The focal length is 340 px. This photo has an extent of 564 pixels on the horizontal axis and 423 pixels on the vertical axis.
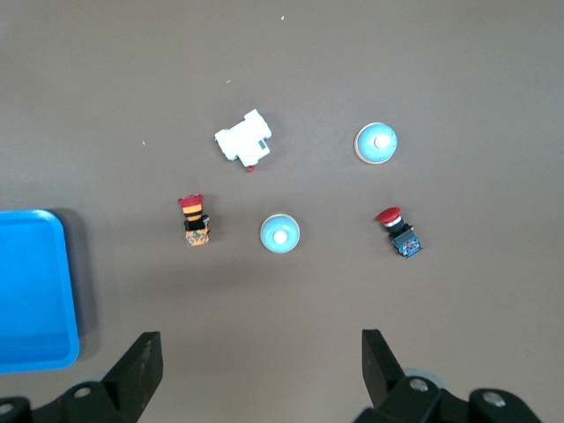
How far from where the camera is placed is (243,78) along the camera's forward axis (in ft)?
1.755

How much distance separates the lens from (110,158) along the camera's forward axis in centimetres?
54.6

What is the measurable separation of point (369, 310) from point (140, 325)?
391mm

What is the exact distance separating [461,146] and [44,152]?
673mm

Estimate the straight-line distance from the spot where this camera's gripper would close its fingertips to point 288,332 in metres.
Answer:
0.443

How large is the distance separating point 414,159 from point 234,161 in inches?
11.44

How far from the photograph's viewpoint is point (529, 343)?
586 millimetres

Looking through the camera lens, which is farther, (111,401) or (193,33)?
(193,33)

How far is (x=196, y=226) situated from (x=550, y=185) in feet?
1.896

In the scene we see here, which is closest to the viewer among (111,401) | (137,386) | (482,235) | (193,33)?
(111,401)

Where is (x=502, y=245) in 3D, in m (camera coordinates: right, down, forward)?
(0.366, 0.055, 0.566)

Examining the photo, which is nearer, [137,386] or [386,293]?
[137,386]

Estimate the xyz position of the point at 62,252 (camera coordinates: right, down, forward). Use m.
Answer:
(-0.347, 0.062, 0.529)

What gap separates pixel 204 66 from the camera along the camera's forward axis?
0.532m

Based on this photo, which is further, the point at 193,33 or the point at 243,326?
the point at 243,326

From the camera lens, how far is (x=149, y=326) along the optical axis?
0.579 m

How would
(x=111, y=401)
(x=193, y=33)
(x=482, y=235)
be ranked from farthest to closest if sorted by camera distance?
(x=482, y=235) → (x=193, y=33) → (x=111, y=401)

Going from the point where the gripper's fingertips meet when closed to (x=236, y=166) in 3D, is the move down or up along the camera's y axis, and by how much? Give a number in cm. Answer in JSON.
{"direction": "up", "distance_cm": 13.4}

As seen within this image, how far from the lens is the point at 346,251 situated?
0.567 m

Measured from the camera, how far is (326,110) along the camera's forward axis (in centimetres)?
54.2

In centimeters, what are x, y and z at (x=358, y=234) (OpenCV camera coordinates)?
(12.2, 3.6, 56.4)

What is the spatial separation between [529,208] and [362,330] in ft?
1.125

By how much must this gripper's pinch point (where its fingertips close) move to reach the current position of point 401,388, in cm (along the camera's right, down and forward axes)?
(4.7, -0.6, -5.9)

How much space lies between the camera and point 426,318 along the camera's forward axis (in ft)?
1.904

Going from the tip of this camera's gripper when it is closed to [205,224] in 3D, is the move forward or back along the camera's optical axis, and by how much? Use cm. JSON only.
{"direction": "forward", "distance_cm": 37.2}

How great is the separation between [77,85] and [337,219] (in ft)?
1.529

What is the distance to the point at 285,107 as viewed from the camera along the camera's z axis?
54.1 centimetres
